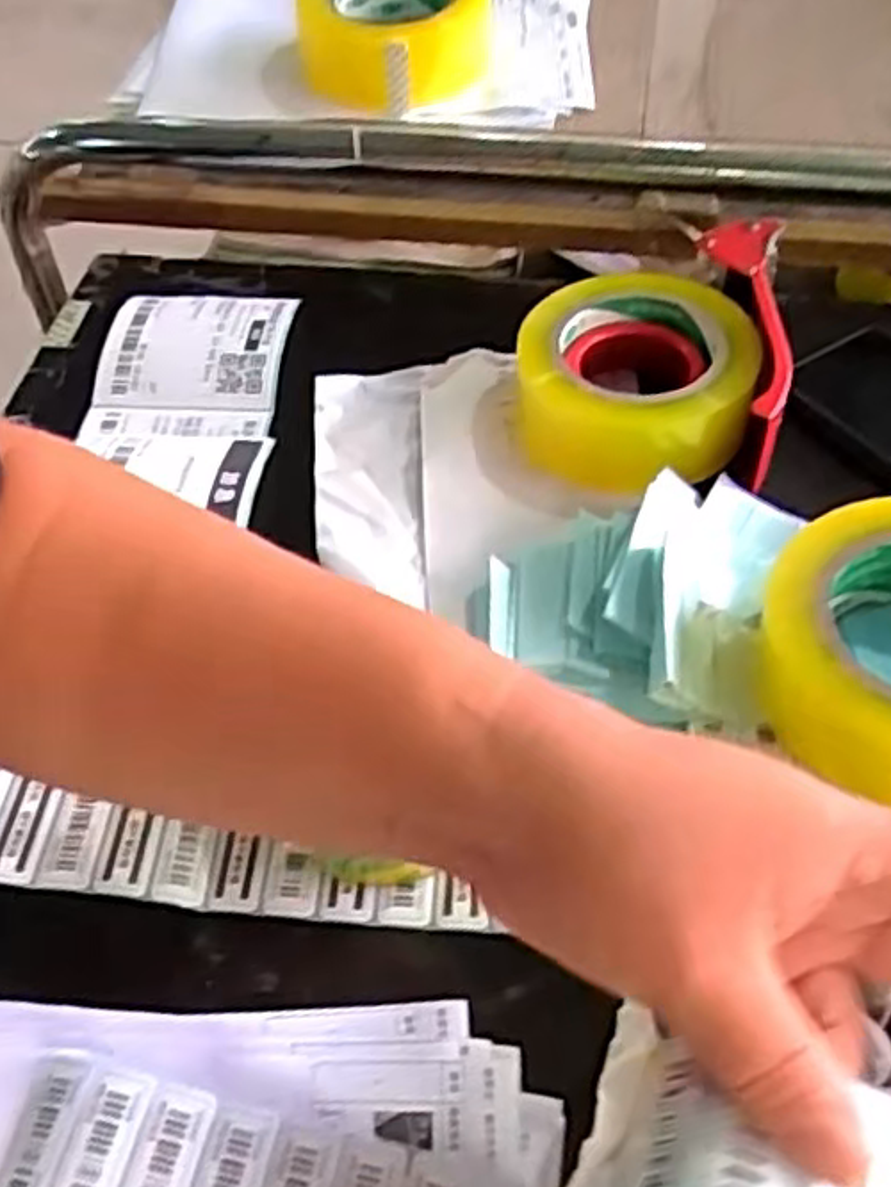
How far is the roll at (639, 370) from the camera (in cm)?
54.1
